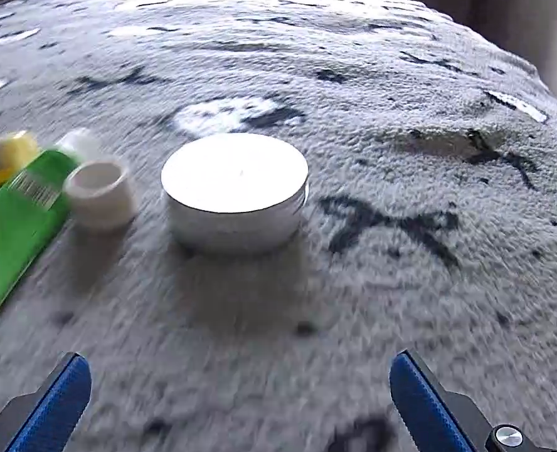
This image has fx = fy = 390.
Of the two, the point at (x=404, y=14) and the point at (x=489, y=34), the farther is the point at (x=489, y=34).
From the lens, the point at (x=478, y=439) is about 7 centimetres away.
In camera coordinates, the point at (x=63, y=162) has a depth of 19 centimetres.
